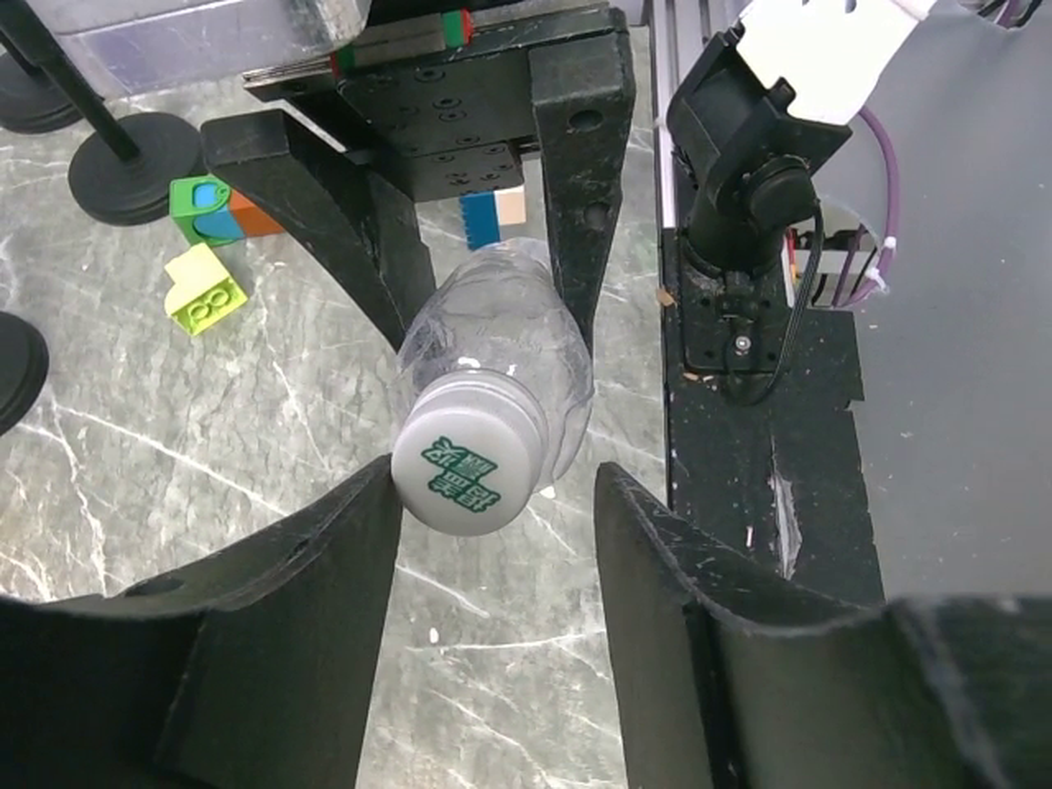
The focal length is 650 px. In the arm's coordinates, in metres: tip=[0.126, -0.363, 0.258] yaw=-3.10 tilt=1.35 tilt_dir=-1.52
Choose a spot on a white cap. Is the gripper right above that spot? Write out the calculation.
White cap: at (472, 439)
Going straight down, the gripper lands at: (498, 475)
Offset right in the picture ~ -0.002 m
Offset up in the picture ~ -0.002 m
Picture right, in the arm's axes = (cos(yaw), sin(yaw)) = (cos(-3.10), sin(-3.10)) = (-0.999, -0.042)
Picture up, in the arm's axes = (-sin(yaw), cos(yaw)) = (0.042, -0.999)
Move = offset right * picture right + offset up * picture up = -0.002 * (-0.999, -0.042) + (-0.002) * (0.042, -0.999) = (0.002, 0.002) m
Goal = tip + move = (0.126, -0.363) + (0.002, 0.002) = (0.128, -0.361) m
Length of the move = sqrt(0.002**2 + 0.002**2) = 0.003 m
Lined up (within 0.02 m)? 0.003 < 0.02, so yes
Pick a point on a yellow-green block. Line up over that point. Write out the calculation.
Yellow-green block: at (206, 295)
Going straight down, the gripper lands at: (498, 475)
Offset right in the picture ~ -0.230 m
Offset up in the picture ~ 0.210 m
Picture right, in the arm's axes = (cos(yaw), sin(yaw)) = (cos(-3.10), sin(-3.10)) = (-0.999, -0.042)
Picture up, in the arm's axes = (-sin(yaw), cos(yaw)) = (0.042, -0.999)
Move = offset right * picture right + offset up * picture up = -0.230 * (-0.999, -0.042) + 0.210 * (0.042, -0.999) = (0.239, -0.200) m
Goal = tip + move = (0.126, -0.363) + (0.239, -0.200) = (0.365, -0.563) m
Length of the move = sqrt(0.239**2 + (-0.200)**2) = 0.312 m
Lined up to begin with (within 0.02 m)? 0.312 >= 0.02, so no
